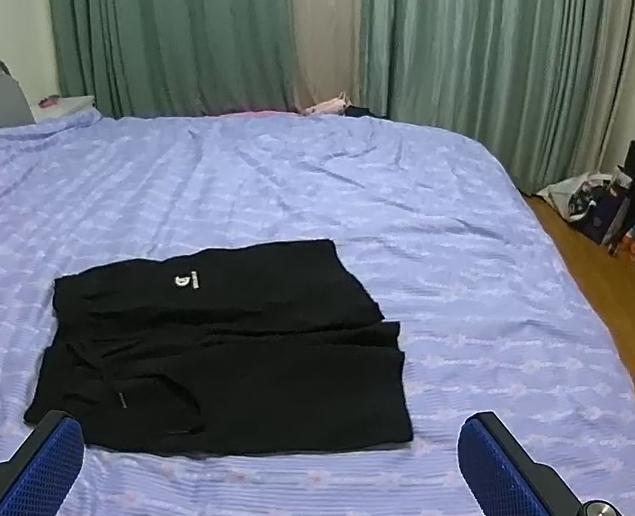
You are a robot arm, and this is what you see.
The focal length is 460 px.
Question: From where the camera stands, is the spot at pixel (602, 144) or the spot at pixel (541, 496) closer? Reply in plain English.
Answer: Checking the spot at pixel (602, 144) against the spot at pixel (541, 496), the one with less depth is the spot at pixel (541, 496).

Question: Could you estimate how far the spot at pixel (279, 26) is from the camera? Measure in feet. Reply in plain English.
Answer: Measured from the camera, the spot at pixel (279, 26) is 6.9 ft away.

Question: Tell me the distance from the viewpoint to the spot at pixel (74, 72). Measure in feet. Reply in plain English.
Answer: The distance from the camera to the spot at pixel (74, 72) is 7.4 ft.

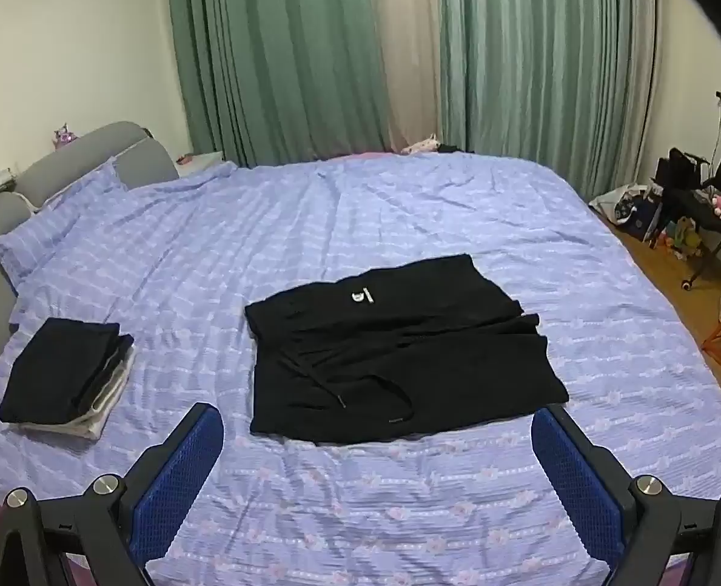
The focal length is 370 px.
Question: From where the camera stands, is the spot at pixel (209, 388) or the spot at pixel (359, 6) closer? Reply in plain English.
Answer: Checking the spot at pixel (209, 388) against the spot at pixel (359, 6), the one with less depth is the spot at pixel (209, 388).

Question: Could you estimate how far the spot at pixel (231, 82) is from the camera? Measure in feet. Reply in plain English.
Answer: Measured from the camera, the spot at pixel (231, 82) is 6.8 ft away.

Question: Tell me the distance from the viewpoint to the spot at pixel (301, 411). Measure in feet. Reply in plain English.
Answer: The distance from the camera to the spot at pixel (301, 411) is 1.9 ft.

